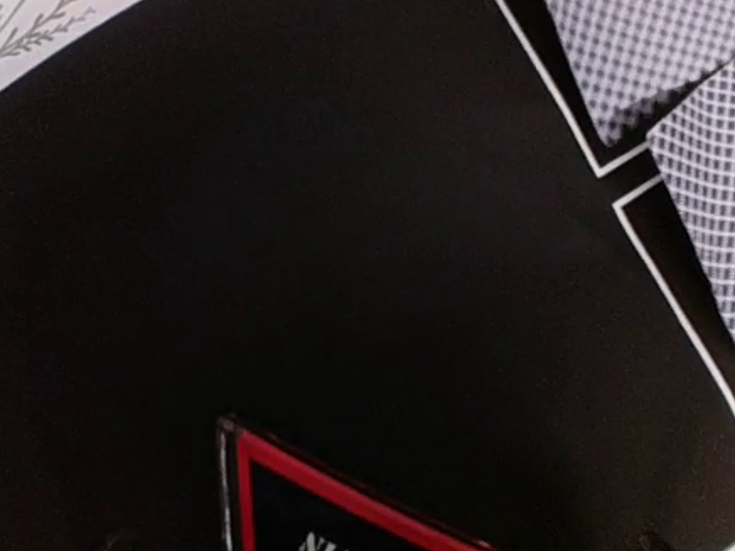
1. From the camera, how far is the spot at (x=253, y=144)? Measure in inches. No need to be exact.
4 inches.
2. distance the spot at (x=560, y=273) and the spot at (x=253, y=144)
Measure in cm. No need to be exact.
Approximately 7 centimeters.
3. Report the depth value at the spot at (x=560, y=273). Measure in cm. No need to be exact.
11 centimeters or so.
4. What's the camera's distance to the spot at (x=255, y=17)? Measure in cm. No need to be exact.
Approximately 11 centimeters.
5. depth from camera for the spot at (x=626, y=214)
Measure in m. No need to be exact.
Looks like 0.11 meters.
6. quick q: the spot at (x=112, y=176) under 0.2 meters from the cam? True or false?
True.
